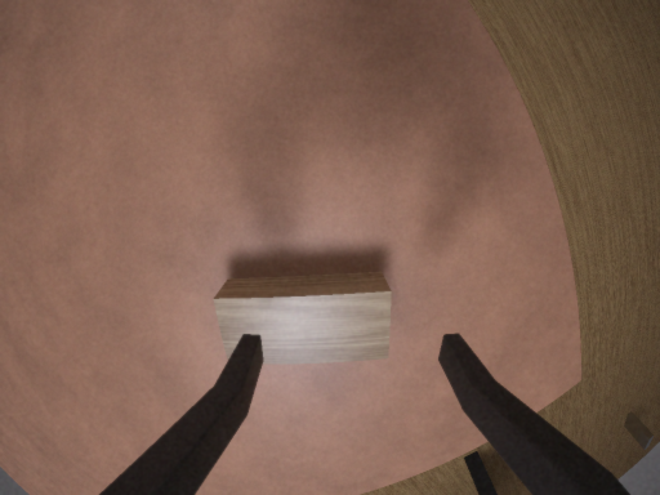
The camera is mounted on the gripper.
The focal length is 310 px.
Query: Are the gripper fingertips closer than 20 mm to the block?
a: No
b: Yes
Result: a
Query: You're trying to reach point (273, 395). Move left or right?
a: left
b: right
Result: a
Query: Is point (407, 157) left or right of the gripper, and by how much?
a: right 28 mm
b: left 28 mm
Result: a
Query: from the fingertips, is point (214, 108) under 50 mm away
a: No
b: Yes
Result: a
